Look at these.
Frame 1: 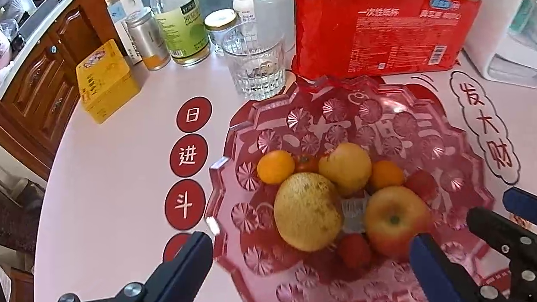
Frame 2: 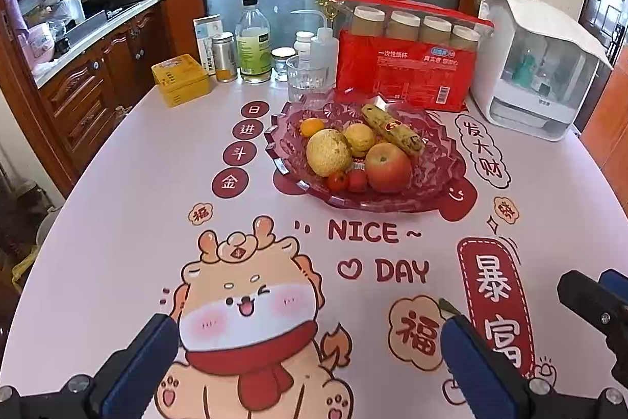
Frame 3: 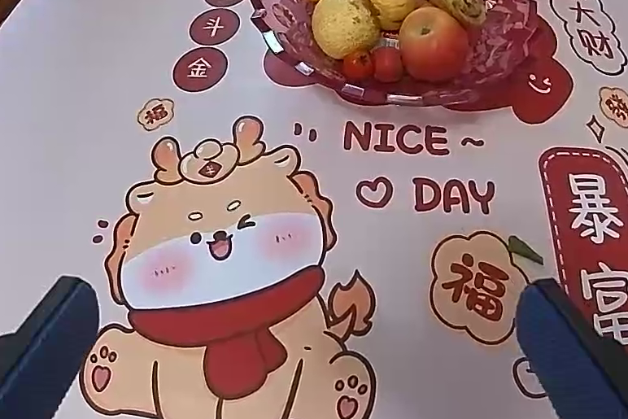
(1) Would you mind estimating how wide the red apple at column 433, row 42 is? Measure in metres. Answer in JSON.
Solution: {"value_m": 0.065}
